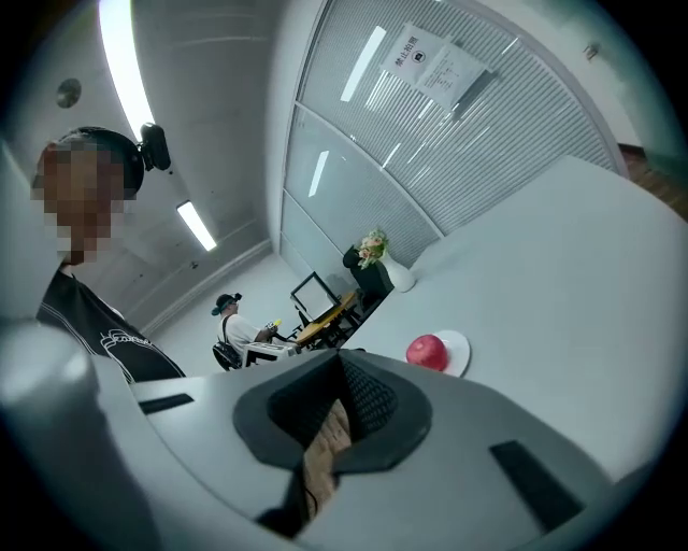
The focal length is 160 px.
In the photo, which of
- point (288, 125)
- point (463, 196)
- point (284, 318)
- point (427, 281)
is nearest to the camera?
point (427, 281)

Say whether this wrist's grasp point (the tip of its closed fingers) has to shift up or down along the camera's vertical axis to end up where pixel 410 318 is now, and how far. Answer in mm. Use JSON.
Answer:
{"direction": "down", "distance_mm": 97}

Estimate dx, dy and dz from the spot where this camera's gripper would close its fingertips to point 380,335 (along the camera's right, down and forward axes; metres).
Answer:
(0.148, 0.176, 0.466)

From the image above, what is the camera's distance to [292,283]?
3.932m

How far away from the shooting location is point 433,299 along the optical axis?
48.8 centimetres

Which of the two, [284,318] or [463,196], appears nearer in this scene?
[463,196]

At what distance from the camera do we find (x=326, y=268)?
2.536 m

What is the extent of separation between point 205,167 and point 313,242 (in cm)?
229.9

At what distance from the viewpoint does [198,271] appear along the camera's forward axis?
325.7cm

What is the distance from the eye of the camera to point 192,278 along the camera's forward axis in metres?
3.188

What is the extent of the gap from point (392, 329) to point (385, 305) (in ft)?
0.887

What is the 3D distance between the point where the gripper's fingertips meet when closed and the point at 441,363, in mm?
252

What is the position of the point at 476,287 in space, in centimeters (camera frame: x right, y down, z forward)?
(35.2, 3.8, 35.3)

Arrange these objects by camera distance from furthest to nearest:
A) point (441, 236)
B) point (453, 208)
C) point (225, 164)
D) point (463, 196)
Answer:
point (225, 164) → point (441, 236) → point (453, 208) → point (463, 196)

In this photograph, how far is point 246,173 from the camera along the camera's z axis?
265.0 centimetres

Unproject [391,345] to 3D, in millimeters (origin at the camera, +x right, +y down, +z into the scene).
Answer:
(150, 219, 455)

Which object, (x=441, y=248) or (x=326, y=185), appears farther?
(x=326, y=185)

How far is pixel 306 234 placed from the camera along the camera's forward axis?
2.346 m

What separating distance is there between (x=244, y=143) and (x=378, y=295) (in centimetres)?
314.3

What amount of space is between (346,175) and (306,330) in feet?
6.223

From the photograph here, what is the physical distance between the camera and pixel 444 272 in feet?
1.894

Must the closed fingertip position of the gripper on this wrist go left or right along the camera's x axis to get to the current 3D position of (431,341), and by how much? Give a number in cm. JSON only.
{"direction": "right", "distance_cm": 16.9}

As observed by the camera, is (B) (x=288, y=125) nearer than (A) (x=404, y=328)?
No

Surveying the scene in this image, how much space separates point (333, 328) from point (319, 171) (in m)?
2.206

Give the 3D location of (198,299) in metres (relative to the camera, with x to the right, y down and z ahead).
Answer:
(-3.516, 0.643, 3.190)

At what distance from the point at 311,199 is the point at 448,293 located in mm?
1786

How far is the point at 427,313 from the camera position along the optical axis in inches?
17.81
